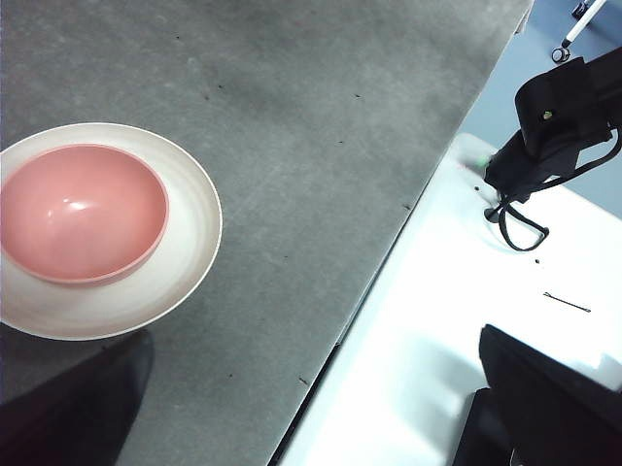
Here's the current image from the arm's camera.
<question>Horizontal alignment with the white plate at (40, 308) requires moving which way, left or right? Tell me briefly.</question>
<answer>left</answer>
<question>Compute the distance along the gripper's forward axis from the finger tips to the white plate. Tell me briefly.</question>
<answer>19.2 centimeters.</answer>
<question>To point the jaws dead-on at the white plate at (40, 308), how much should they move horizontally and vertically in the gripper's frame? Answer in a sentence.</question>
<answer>It's 21.3 centimeters to the left and 10.1 centimeters down in the gripper's frame.</answer>
